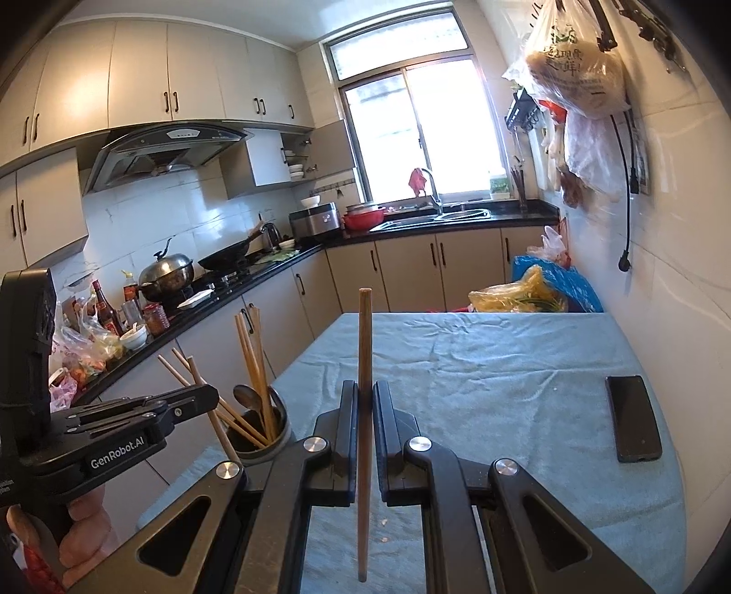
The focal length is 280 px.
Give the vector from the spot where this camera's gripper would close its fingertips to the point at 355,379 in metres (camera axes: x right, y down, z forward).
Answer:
(-0.009, 0.079, 0.369)

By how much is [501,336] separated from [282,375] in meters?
0.449

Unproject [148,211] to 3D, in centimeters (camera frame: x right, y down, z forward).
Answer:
(-117.9, -57.6, 115.4)

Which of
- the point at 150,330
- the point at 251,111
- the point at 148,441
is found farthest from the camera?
the point at 251,111

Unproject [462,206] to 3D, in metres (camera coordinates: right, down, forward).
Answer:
(0.698, -0.740, 1.717)

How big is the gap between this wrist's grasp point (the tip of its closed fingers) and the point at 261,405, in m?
0.223

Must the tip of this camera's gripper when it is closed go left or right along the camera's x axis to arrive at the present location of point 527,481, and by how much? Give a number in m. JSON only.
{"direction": "right", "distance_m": 0.044}

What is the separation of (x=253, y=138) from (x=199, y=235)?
72.3 centimetres

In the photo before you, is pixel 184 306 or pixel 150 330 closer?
pixel 150 330

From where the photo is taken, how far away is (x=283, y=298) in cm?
144.5

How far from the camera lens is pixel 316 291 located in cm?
172.0

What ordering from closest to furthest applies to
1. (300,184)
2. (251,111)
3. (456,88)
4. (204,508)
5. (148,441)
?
(204,508) < (148,441) < (251,111) < (456,88) < (300,184)

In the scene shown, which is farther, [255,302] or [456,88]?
[456,88]

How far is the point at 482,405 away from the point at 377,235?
1.384 m

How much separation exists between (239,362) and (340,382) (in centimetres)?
85.3

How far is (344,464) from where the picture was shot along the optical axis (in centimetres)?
7.0

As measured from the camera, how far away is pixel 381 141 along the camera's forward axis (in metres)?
1.921

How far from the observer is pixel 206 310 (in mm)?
1021

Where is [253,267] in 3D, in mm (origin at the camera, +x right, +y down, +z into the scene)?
(-615, -277, 1520)

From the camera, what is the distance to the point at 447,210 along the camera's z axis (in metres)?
1.788

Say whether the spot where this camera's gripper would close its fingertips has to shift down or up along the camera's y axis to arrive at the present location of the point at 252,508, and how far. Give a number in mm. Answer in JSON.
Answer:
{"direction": "down", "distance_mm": 17}

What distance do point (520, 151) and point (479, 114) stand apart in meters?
0.433

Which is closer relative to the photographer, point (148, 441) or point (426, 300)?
point (148, 441)

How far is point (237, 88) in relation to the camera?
117.2 cm

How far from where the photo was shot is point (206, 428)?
38.62 inches

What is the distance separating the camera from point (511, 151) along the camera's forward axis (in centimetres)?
145.8

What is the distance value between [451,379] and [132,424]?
43.4 centimetres
